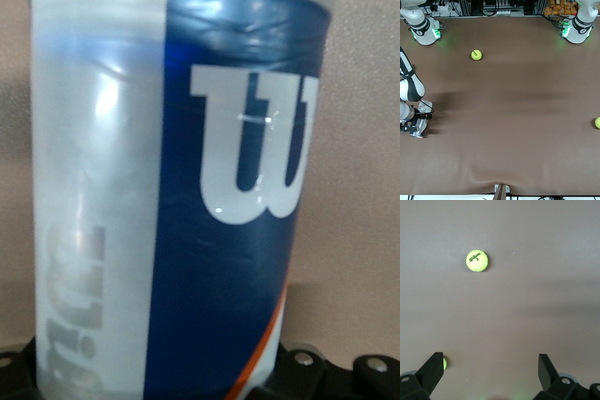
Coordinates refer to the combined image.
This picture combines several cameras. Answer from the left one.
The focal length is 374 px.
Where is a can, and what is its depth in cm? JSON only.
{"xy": [181, 188], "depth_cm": 7.8}
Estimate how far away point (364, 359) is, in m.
0.106
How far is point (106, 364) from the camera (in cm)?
8.6
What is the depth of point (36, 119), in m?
0.087
